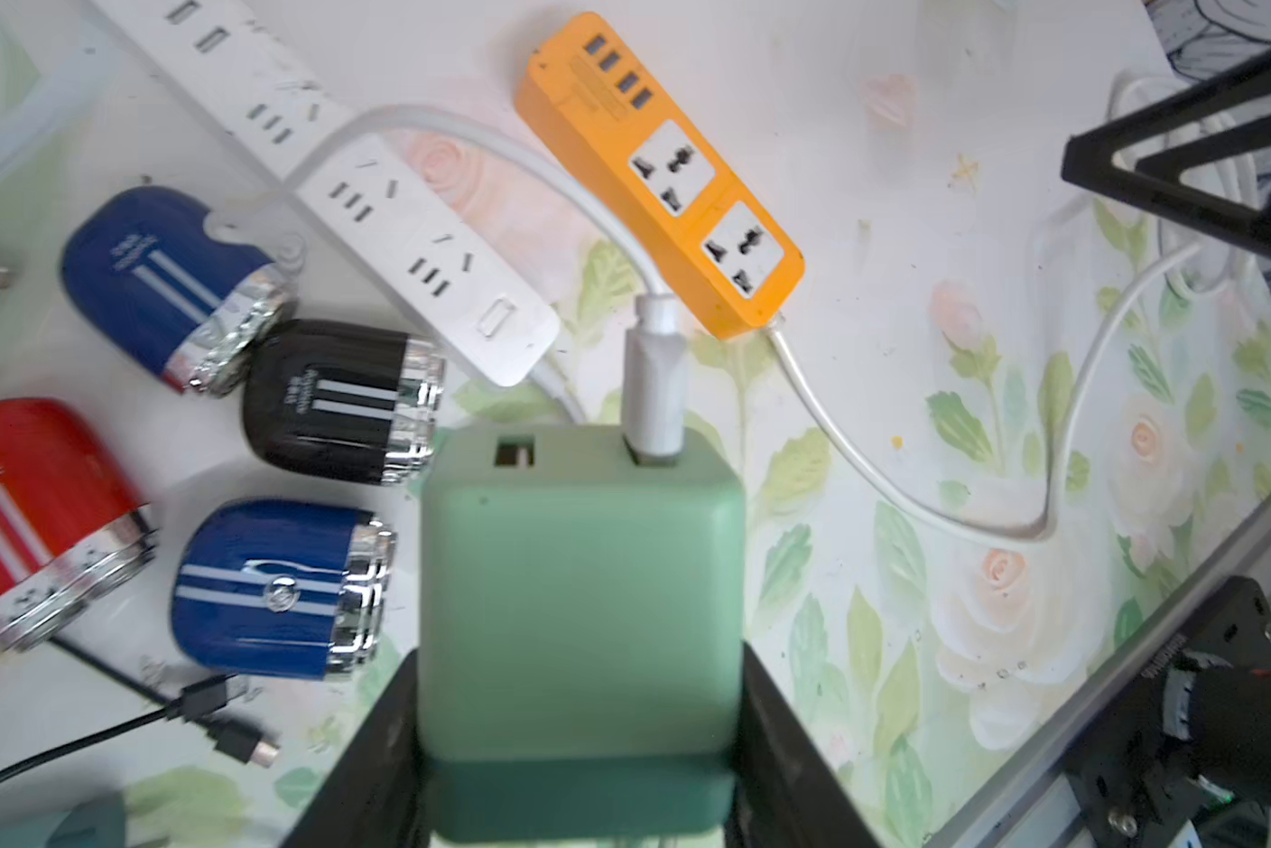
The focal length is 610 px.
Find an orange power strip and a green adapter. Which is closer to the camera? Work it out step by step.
Orange power strip: pixel (591, 98), depth ≈ 27.8 cm
Green adapter: pixel (579, 550), depth ≈ 7.5 cm
Comparison: 7.5 < 27.8
Closer: green adapter
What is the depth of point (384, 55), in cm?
28.1
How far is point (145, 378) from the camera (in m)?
0.232
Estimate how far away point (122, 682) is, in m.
0.214
